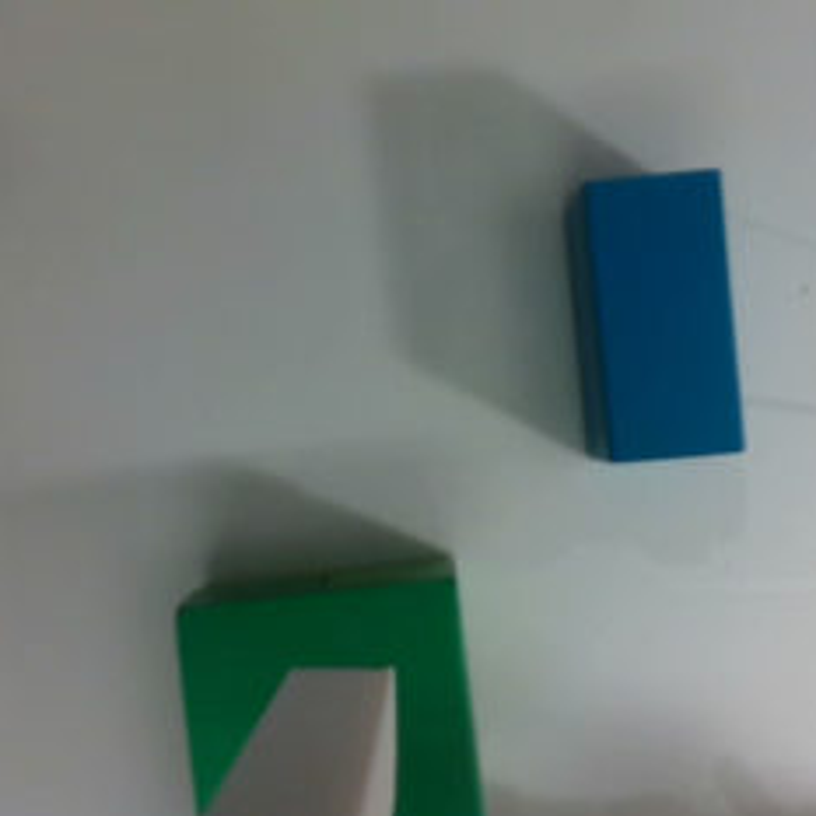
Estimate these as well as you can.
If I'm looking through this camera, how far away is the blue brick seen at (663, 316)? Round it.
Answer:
22 cm
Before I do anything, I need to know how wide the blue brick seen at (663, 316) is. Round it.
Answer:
3 cm
